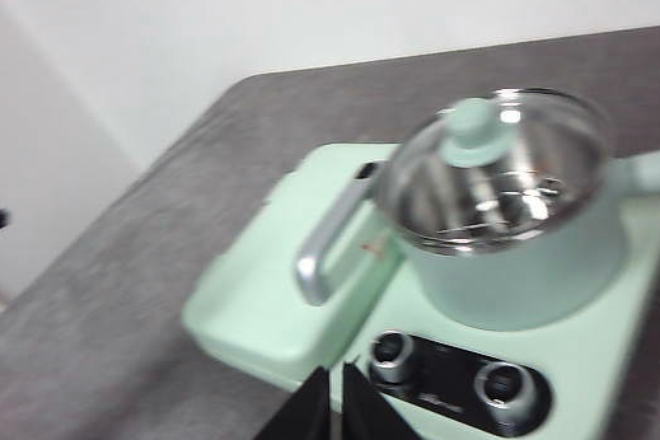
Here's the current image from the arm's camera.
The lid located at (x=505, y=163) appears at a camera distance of 37.8 centimeters.
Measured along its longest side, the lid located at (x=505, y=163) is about 15.3 centimeters.
